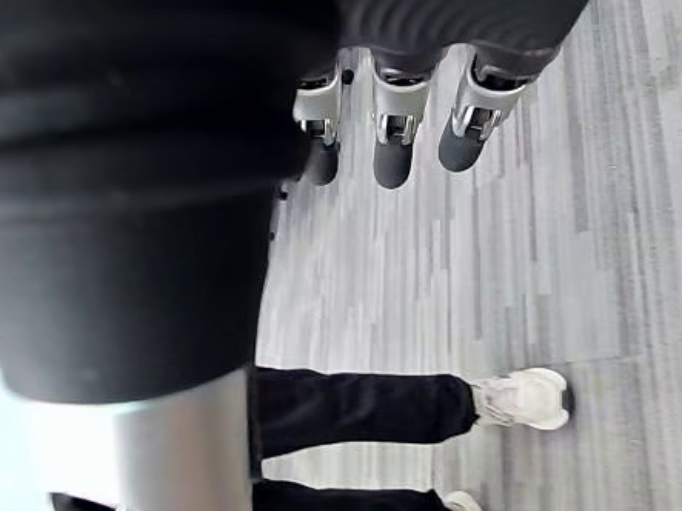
distance camera pixel [187, 285]
Report lengths in cm.
Answer: 6
Ranking pixel [578, 225] and pixel [153, 488] by distance from the camera, which comes out farther?
Answer: pixel [578, 225]
Is the camera closer to pixel [90, 99] than to pixel [571, 197]?
Answer: Yes.
What is the distance between the camera and pixel [636, 182], in cm?
Answer: 85
Tell me the distance from the camera to pixel [399, 91]. Report lengths in cm.
Answer: 14
